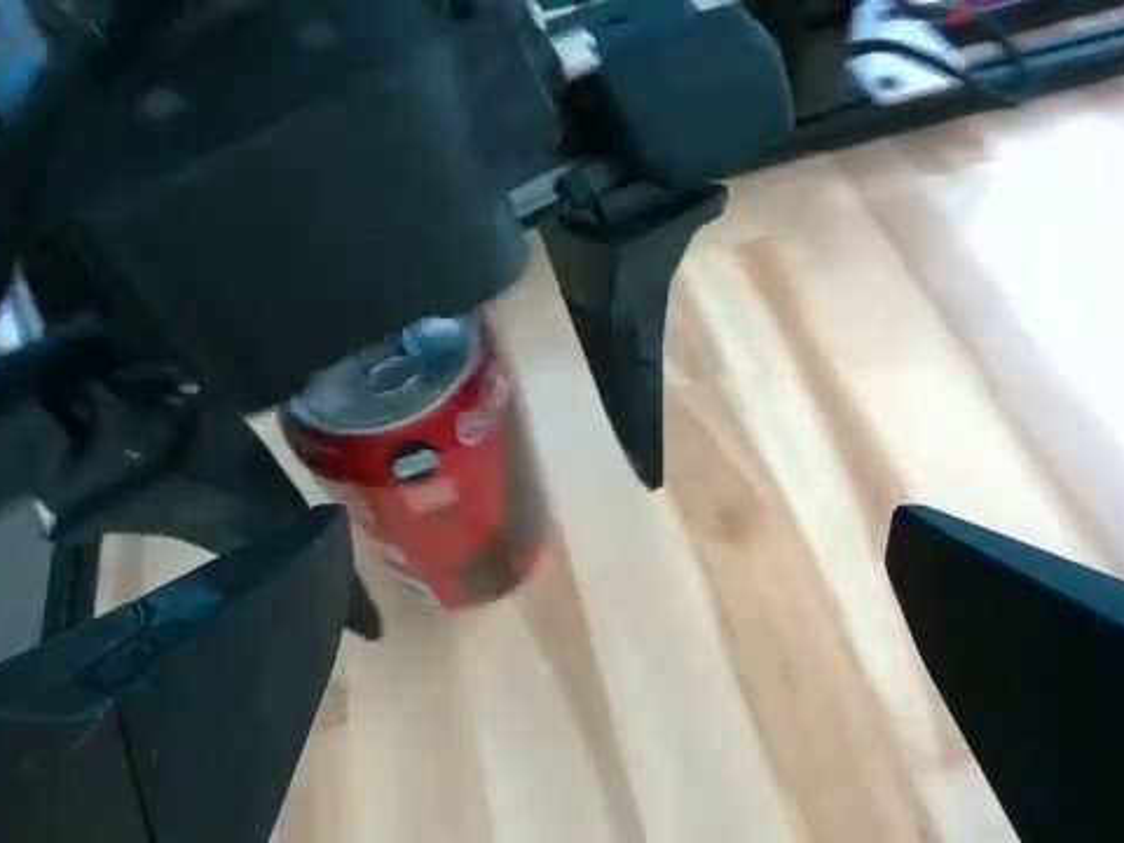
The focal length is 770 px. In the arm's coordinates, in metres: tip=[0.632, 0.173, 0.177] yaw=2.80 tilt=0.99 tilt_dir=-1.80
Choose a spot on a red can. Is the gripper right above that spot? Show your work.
Red can: pixel (408, 434)
Going straight down, the gripper lands at: (688, 777)
Gap right in the image ≈ -0.059 m
Gap up in the image ≈ 0.058 m
Image right, in the arm's axes = (cos(yaw), sin(yaw)) = (cos(2.80), sin(2.80)) = (-0.942, 0.335)
Image up, in the arm's axes = (-sin(yaw), cos(yaw)) = (-0.335, -0.942)
Move = gap right * image right + gap up * image up = -0.059 * (-0.942, 0.335) + 0.058 * (-0.335, -0.942) = (0.036, -0.074) m
New position = tip + move = (0.632, 0.173) + (0.036, -0.074) = (0.668, 0.099) m
Distance to move = sqrt(0.036^2 + (-0.074)^2) = 0.082 m
Lined up (within 0.02 m)? 0.082 >= 0.02, so no
